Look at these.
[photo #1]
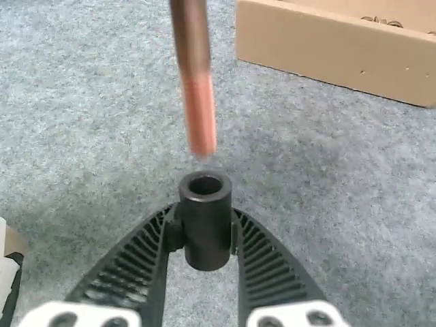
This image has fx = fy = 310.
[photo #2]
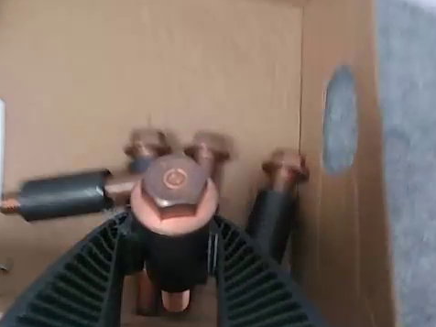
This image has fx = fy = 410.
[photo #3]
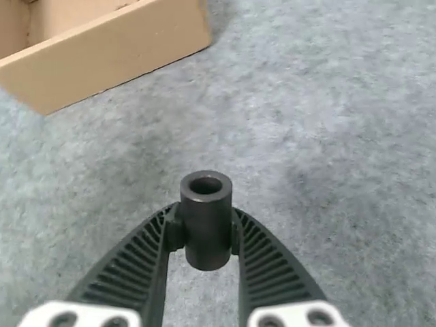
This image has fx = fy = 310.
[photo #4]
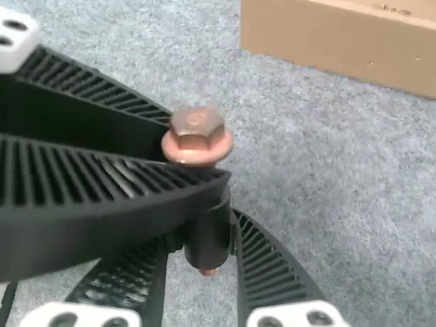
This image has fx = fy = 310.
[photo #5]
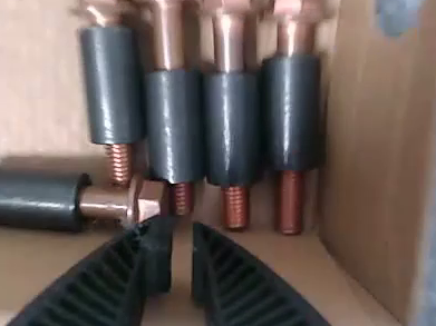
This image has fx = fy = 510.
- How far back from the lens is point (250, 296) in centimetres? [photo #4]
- Approximately 8.5cm.
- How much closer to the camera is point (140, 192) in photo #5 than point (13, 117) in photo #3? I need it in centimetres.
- 14.6cm.
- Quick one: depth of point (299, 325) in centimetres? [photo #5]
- Approximately 9.6cm.
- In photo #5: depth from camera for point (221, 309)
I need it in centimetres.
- Approximately 10.1cm.
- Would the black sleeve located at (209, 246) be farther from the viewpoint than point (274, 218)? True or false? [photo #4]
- False.
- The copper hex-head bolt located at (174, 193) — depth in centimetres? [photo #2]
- Approximately 11.0cm.
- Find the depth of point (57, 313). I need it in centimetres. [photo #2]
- Approximately 8.6cm.
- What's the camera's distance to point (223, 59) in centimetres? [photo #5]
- Approximately 16.5cm.
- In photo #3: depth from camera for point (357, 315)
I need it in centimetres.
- Approximately 19.3cm.
